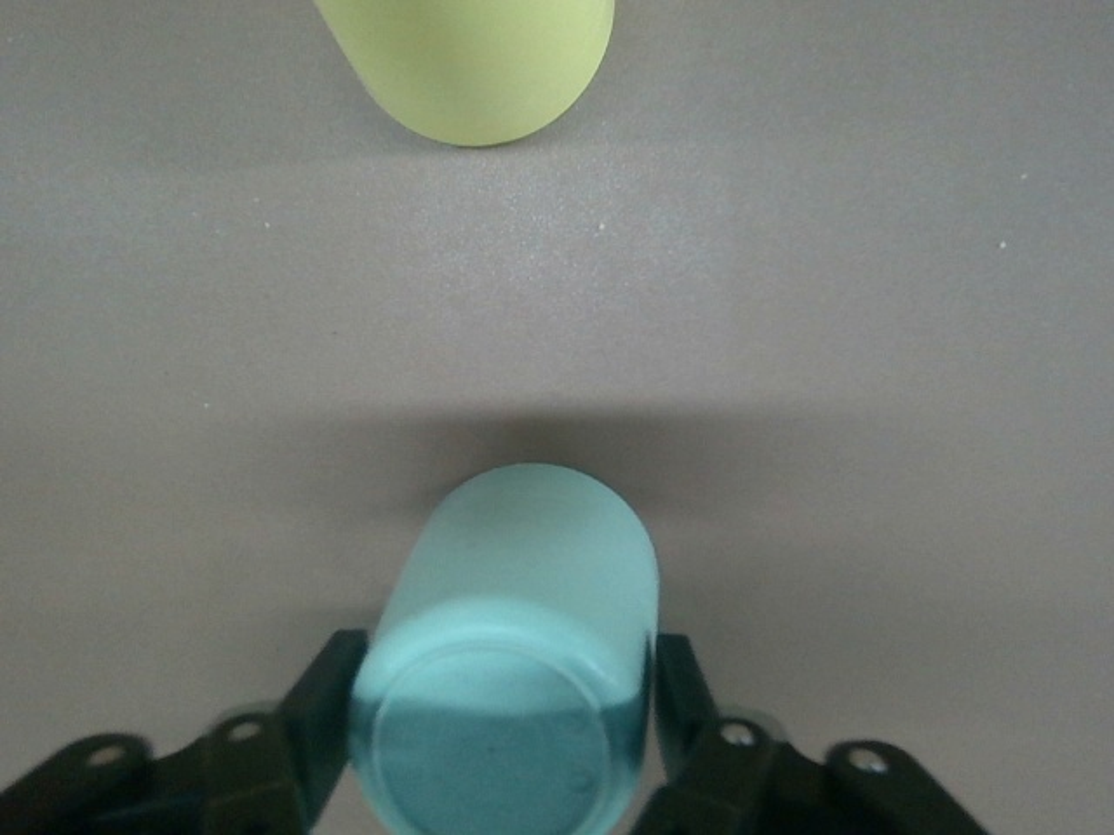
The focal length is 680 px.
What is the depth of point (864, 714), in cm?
19.9
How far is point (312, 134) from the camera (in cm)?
18.8
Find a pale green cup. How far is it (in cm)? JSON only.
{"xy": [465, 70], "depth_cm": 14.4}
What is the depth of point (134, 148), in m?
0.190
